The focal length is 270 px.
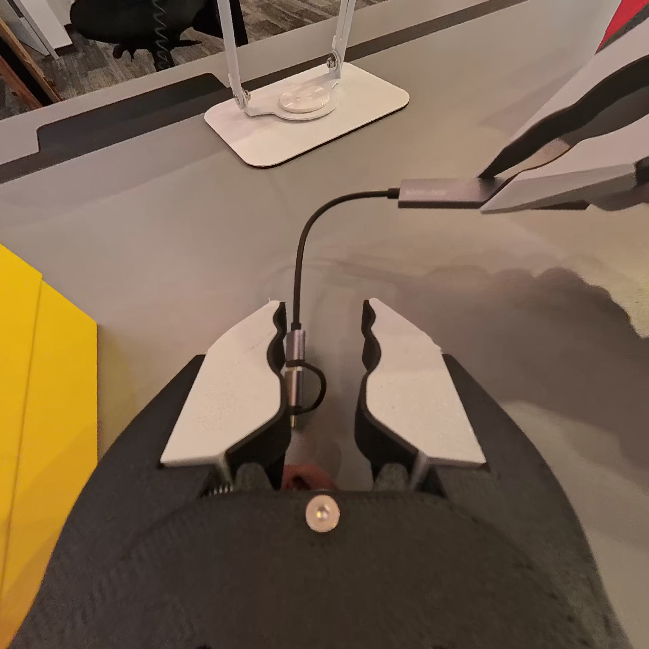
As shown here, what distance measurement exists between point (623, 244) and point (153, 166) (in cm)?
45.1

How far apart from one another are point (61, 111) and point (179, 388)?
56.5cm

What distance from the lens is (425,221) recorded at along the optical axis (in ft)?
0.780

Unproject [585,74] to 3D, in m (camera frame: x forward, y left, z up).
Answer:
(0.131, -0.125, 0.120)

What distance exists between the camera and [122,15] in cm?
108.6

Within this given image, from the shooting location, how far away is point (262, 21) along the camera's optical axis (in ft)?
8.572

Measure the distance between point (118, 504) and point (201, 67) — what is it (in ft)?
2.000

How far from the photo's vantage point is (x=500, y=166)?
0.163 metres

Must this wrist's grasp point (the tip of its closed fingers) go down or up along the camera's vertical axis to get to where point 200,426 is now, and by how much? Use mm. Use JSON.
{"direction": "down", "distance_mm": 36}

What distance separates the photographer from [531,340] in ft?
0.589

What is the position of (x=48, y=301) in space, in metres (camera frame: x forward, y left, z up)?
(0.165, 0.167, 0.014)

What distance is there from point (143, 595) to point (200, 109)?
0.485 metres

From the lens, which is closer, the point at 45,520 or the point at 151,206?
the point at 45,520

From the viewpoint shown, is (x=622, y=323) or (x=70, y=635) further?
(x=622, y=323)

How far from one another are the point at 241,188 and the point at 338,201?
11.8 cm

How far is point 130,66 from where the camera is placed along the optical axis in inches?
88.85

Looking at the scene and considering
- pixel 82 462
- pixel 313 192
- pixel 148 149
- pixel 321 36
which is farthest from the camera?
pixel 321 36

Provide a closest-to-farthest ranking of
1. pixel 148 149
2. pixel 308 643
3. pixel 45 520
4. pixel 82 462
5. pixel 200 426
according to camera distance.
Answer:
pixel 308 643, pixel 200 426, pixel 45 520, pixel 82 462, pixel 148 149

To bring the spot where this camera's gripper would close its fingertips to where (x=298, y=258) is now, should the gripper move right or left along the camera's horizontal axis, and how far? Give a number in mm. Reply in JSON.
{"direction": "left", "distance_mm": 20}

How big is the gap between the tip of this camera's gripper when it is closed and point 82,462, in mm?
159

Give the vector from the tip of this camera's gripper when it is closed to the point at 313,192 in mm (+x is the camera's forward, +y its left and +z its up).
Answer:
(125, 11, 119)

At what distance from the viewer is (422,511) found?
0.049 m

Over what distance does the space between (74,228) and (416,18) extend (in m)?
0.624

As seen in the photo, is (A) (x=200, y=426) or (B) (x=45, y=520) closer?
(A) (x=200, y=426)

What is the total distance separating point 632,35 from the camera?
0.391 ft

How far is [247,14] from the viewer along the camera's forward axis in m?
2.730

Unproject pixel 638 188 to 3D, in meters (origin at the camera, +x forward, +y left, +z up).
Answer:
(0.128, -0.147, 0.064)
